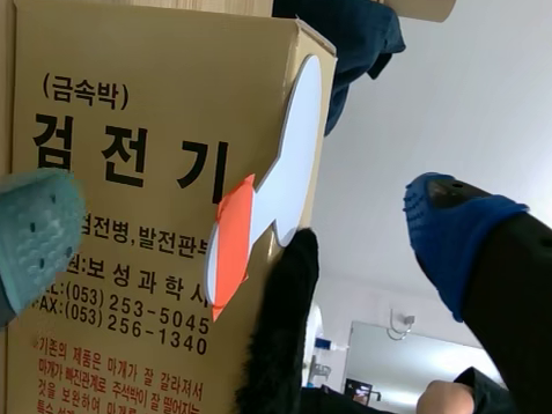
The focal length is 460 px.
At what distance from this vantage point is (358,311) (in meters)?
2.543

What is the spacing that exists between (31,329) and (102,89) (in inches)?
3.81

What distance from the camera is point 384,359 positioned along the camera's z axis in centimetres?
253.3

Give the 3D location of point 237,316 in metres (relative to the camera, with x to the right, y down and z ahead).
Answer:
(-0.013, 0.036, 0.154)

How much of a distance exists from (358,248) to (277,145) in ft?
6.905

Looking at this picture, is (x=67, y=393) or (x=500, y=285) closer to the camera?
(x=500, y=285)

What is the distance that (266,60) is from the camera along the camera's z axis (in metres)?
0.134

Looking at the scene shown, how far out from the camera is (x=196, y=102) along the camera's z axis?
5.52 inches

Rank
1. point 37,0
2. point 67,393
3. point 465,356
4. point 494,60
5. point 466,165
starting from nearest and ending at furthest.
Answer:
point 37,0
point 67,393
point 494,60
point 466,165
point 465,356

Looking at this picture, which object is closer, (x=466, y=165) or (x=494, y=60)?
(x=494, y=60)

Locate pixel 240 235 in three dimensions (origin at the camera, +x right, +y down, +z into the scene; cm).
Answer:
(-0.9, 0.7, 11.0)

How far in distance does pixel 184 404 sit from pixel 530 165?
150.3 cm

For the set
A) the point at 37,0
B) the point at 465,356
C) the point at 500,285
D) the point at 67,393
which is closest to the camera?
the point at 500,285

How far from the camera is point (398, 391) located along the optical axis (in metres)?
2.535

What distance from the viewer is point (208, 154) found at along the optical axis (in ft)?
0.472

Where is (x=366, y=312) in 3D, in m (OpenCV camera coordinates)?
(0.500, 0.583, 2.536)

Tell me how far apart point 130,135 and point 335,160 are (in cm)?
153.3

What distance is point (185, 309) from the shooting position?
158 millimetres

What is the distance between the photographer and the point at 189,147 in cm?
14.4

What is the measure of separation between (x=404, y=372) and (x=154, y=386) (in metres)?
2.608

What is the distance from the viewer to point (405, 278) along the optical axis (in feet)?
7.655

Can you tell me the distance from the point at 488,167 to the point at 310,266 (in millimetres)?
1467
